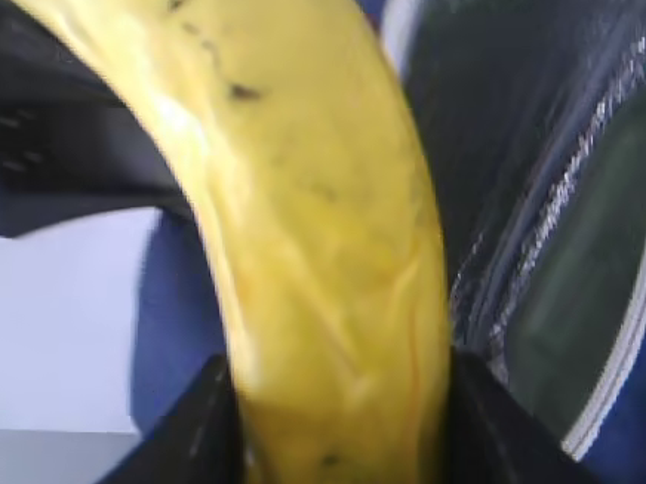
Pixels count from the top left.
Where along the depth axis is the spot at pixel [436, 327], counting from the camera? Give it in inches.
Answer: 3.7 in from the camera.
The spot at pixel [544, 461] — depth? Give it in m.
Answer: Maybe 0.083 m.
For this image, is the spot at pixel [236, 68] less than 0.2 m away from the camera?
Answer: Yes.
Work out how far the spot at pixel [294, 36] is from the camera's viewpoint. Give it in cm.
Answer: Roughly 8.9 cm from the viewpoint.
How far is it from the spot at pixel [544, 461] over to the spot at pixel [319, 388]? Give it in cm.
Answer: It comes to 2.8 cm.
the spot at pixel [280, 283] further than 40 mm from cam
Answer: Yes.
